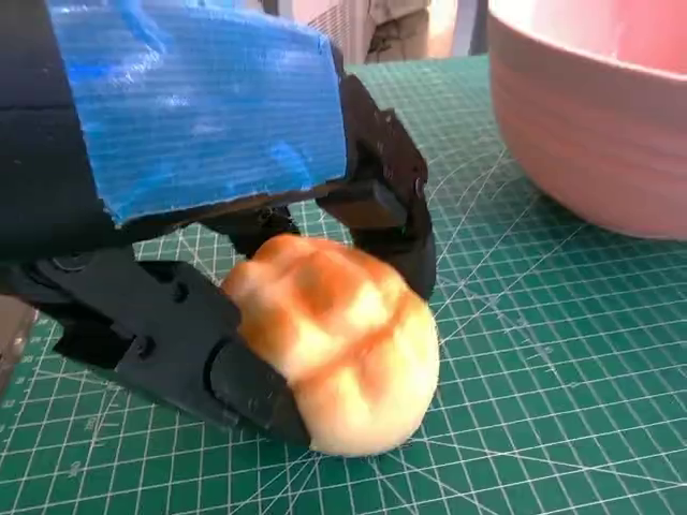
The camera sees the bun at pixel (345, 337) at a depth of 110 millimeters.
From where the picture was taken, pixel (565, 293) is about 191 millimeters away.
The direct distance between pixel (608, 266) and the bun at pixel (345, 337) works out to 159 millimeters.
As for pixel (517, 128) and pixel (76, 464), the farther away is pixel (517, 128).
